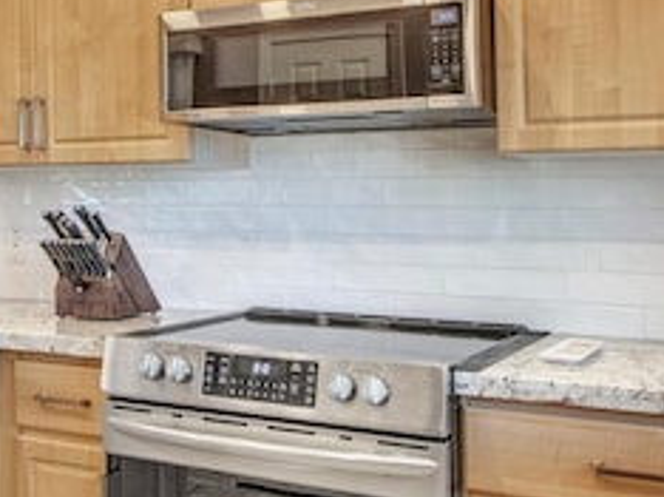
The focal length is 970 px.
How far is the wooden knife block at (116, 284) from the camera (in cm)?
263.5
